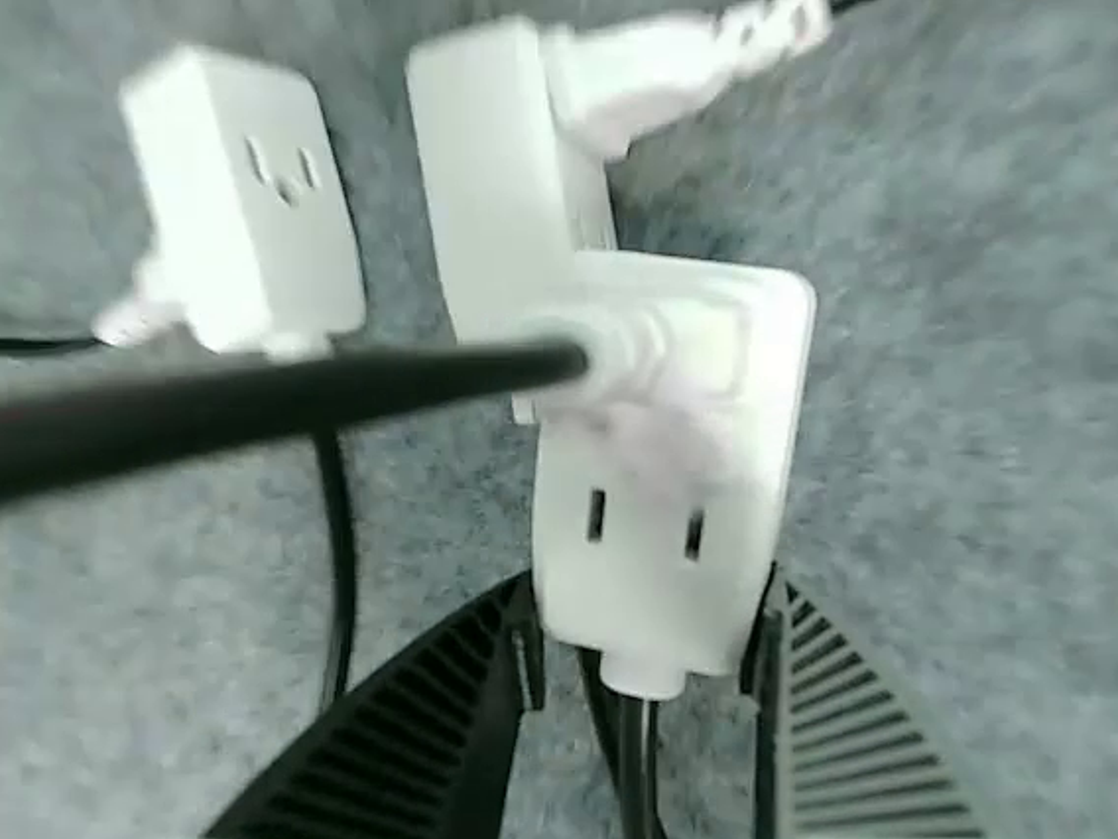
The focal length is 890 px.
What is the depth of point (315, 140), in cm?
16.0
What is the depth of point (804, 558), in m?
0.135
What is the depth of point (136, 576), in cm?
19.9
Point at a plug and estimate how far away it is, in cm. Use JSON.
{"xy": [258, 264], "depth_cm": 14.2}
